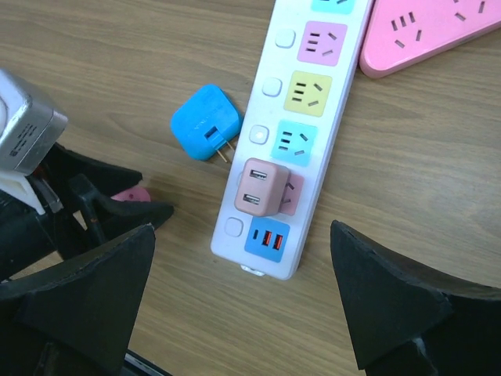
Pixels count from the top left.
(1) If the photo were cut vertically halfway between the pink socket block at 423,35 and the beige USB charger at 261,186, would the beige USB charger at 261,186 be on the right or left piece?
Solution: left
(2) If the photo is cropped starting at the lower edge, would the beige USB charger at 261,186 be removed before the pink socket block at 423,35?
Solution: yes
